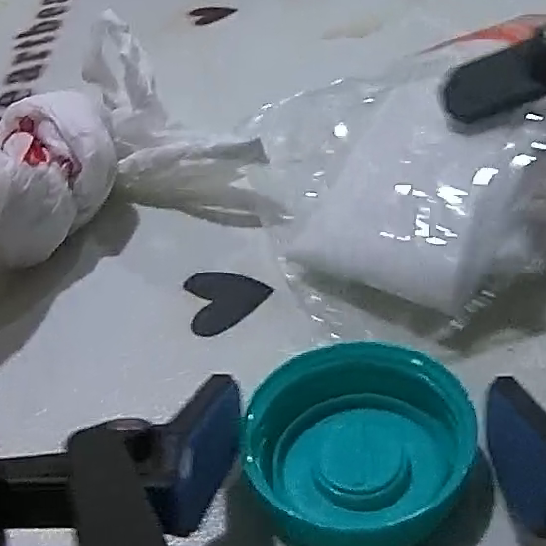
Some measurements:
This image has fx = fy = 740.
Turning the image 90 degrees clockwise, in which half would the teal bottle cap @ (361, 464) land, bottom or top?
A) top B) bottom
Answer: B
Would lifting the teal bottle cap @ (361, 464) straight up in the picture leave it on the right side of the image?
A) no B) yes
Answer: B
